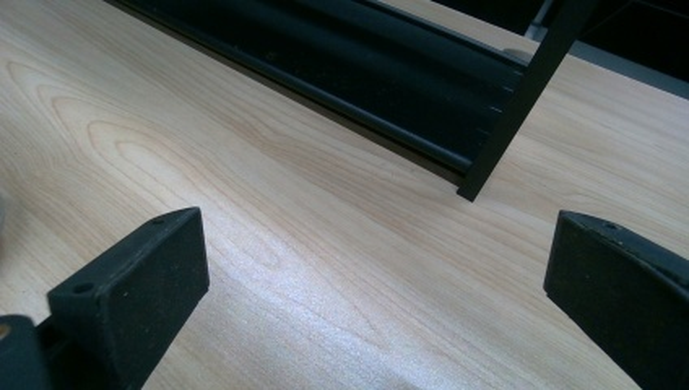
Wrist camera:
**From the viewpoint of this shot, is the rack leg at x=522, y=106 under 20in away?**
Yes

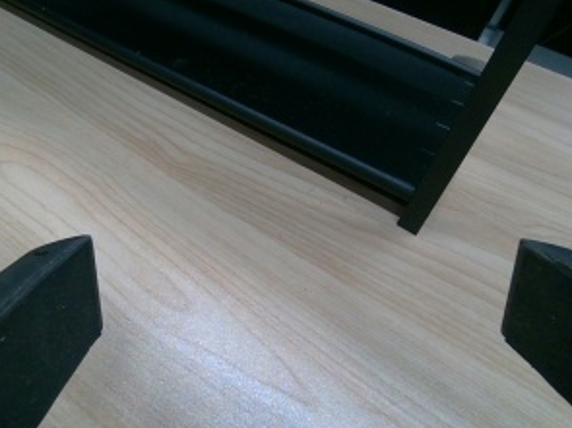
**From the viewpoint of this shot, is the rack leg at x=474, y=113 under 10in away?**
Yes

